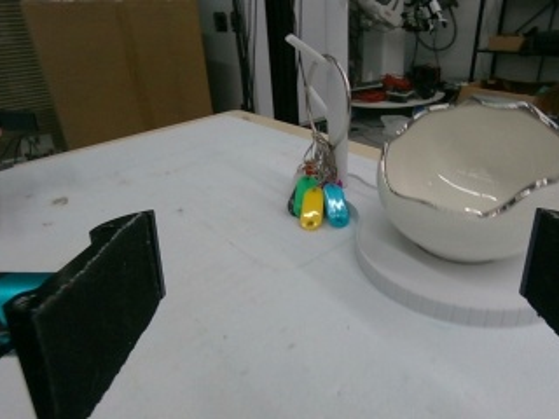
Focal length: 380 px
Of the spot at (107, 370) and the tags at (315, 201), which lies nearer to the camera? The spot at (107, 370)
